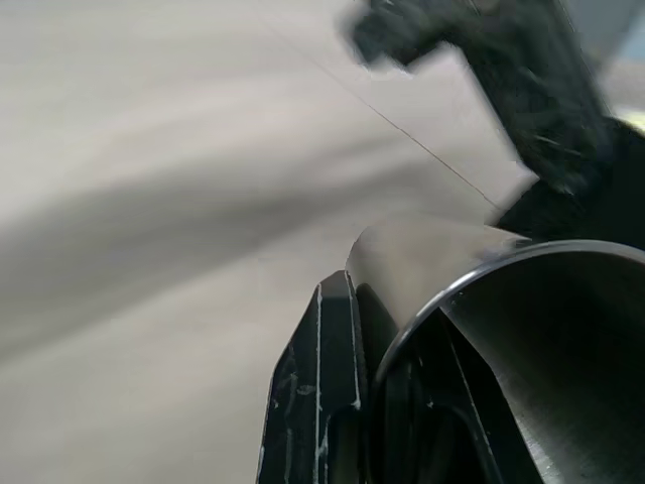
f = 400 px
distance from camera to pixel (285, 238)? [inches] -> 9.1 in
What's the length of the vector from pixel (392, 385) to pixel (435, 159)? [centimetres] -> 27.5 cm
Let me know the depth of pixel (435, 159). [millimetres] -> 310 mm
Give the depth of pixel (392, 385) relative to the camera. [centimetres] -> 6.1 cm
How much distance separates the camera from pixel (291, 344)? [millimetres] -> 68 mm
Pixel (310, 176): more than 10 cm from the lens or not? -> yes
